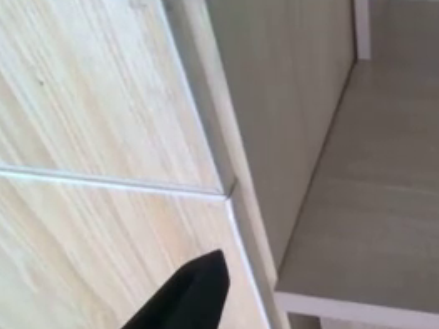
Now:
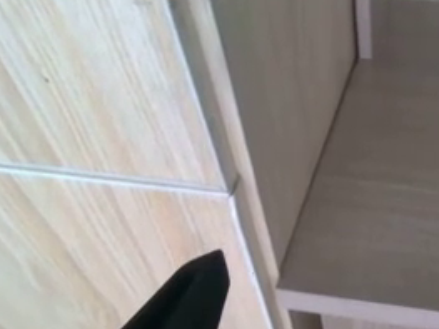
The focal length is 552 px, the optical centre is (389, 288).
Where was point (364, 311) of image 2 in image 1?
[363, 314]
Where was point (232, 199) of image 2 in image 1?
[229, 202]
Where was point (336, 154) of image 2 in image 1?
[335, 155]
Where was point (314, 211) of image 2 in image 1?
[313, 213]
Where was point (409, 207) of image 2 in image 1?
[408, 209]
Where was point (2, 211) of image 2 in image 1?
out of view
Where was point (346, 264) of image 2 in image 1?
[345, 266]
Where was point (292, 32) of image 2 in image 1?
[290, 33]
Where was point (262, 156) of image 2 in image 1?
[260, 158]
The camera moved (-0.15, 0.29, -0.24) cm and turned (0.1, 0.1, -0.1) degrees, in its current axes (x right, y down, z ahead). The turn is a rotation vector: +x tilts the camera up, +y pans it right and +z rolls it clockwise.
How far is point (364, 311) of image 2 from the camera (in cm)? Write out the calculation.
Match in image 1: (363, 314)
Lens distortion: small
Corrected for the turn = (363, 314) rotated by (-0.1, -0.1, 0.1) degrees = (362, 315)
Shift in y = 315 − 311 = 4 px, too small to triangulate
Depth ≈ 44.4 cm
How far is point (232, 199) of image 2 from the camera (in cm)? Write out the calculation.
Match in image 1: (229, 202)
Lens distortion: small
Corrected for the turn = (229, 202) rotated by (-0.1, -0.1, 0.1) degrees = (228, 203)
Shift in x = 228 − 232 = -4 px, too small to triangulate
Depth ≈ 35.3 cm
